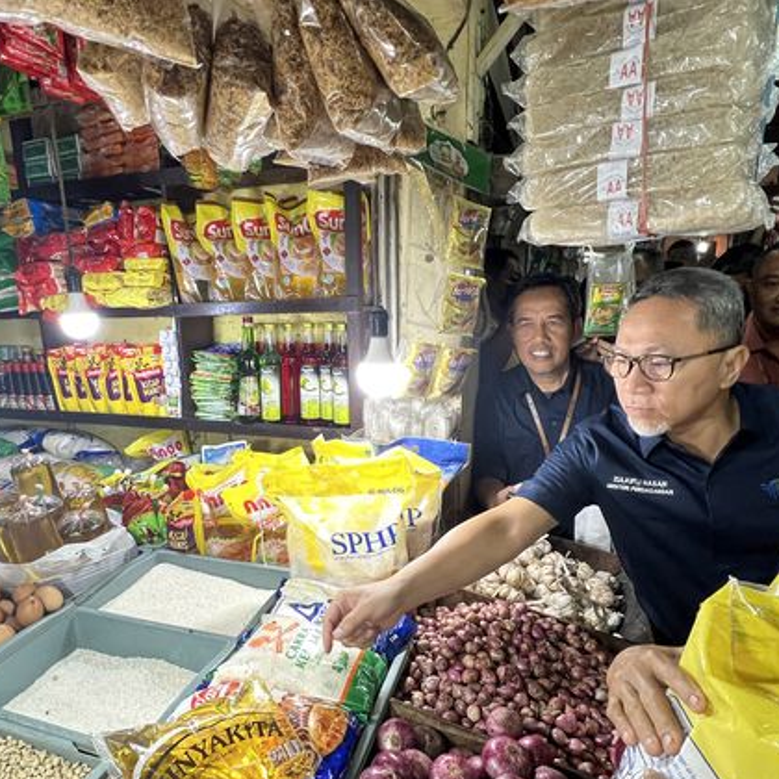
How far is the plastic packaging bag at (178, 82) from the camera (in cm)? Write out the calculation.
Opposite edges: (192, 3), (180, 159)
True size ≈ 38.5 cm
Size in pixels = √((192 - 180)² + (159 - 3)²) = 156 px
Focal length ≈ 530 px
Distance = focal length × true size / size in pixels = 530 × 38.5 / 156 = 130.8 cm
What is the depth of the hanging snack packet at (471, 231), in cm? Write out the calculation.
Opposite edges: (472, 201), (461, 272)
True size ≈ 30.3 cm
Size in pixels = √((472 - 461)² + (272 - 201)²) = 72 px
Distance = focal length × true size / size in pixels = 530 × 30.3 / 72 = 223.0 cm
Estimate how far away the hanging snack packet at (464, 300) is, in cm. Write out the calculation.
Opposite edges: (460, 273), (460, 336)
True size ≈ 26.7 cm
Size in pixels = 336 - 273 = 63 px
Distance = focal length × true size / size in pixels = 530 × 26.7 / 63 = 224.6 cm
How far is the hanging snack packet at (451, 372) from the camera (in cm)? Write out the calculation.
Opposite edges: (470, 339), (427, 398)
True size ≈ 32.9 cm
Size in pixels = √((470 - 427)² + (398 - 339)²) = 73 px
Distance = focal length × true size / size in pixels = 530 × 32.9 / 73 = 238.9 cm
